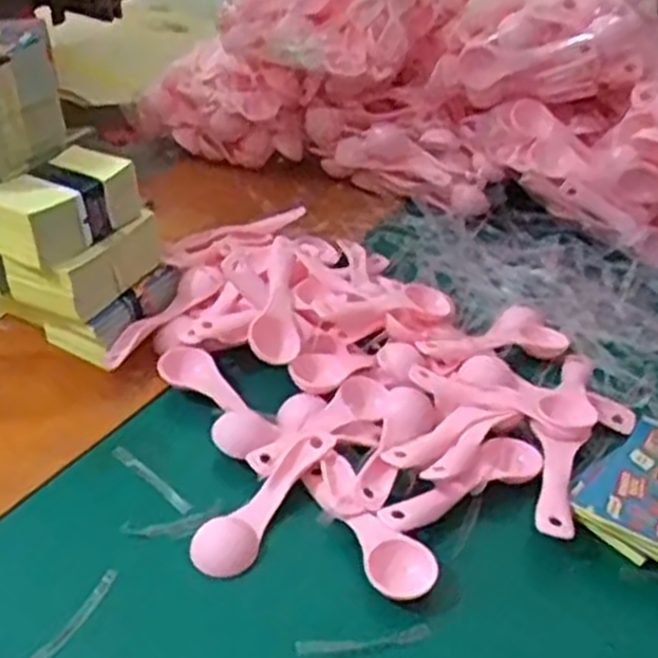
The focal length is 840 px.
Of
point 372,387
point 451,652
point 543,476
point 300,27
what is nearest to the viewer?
point 451,652

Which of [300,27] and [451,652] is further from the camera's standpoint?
[300,27]

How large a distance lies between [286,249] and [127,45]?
1.938 ft

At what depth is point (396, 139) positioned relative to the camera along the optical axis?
75.6 cm

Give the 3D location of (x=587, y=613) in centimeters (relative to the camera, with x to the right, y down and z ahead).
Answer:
(13.4, 14.7, 44.4)

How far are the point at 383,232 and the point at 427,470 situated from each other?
0.306 m

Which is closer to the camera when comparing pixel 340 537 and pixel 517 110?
pixel 340 537

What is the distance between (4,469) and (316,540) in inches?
7.68

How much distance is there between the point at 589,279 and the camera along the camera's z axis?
26.38 inches

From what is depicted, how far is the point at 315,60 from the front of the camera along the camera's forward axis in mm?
704

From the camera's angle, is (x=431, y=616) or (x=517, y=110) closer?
(x=431, y=616)

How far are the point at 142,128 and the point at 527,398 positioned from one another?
0.500m

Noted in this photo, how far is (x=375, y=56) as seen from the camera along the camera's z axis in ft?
2.332

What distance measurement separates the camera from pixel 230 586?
44.9cm

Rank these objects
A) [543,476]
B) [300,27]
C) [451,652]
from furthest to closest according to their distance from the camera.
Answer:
[300,27]
[543,476]
[451,652]

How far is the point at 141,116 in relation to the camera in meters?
0.835

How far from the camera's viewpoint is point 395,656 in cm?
42.8

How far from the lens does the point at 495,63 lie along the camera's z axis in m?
0.715

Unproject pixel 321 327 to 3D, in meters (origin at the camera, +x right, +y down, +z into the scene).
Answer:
(-0.005, -0.001, 0.583)

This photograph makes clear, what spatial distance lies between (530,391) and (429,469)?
119 mm

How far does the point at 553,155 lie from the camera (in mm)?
702

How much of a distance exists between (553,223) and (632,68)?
0.133 meters

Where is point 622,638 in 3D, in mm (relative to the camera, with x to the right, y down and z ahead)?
(149, 158, 438)
